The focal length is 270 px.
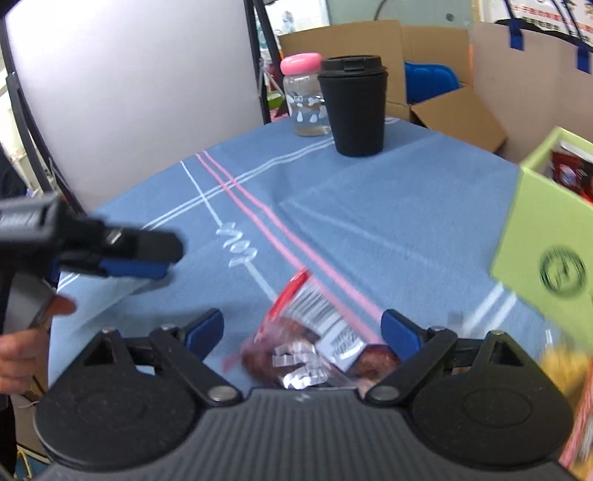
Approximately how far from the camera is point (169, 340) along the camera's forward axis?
7.8cm

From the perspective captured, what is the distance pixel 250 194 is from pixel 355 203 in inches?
4.96

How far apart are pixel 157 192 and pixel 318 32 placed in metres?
0.44

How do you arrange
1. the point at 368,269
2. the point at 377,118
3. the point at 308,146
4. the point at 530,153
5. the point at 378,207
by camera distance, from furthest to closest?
the point at 530,153 > the point at 308,146 > the point at 377,118 > the point at 378,207 > the point at 368,269

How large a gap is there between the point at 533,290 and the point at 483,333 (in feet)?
0.17

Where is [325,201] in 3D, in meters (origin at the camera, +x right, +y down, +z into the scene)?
(0.021, -0.048, 0.280)

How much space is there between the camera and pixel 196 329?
0.10 m

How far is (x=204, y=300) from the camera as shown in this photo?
0.21 m

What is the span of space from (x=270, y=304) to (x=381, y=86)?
26.9 centimetres

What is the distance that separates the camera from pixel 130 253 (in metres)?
0.12

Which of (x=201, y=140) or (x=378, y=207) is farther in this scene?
(x=201, y=140)

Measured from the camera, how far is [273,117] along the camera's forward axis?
2.399 feet

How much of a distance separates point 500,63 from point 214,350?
77.6 centimetres

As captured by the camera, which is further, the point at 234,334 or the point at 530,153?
the point at 530,153

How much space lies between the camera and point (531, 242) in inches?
5.23

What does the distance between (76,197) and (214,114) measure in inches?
16.75

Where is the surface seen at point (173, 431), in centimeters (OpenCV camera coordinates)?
(-2.5, 3.5, 4.0)

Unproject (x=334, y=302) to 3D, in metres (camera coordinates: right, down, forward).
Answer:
(0.020, 0.038, 0.190)

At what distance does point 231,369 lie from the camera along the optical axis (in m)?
0.16

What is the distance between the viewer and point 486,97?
1.662 ft

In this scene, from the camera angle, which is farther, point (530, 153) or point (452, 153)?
point (530, 153)

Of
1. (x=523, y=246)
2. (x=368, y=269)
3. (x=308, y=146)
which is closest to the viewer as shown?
(x=523, y=246)

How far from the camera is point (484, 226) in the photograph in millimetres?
211
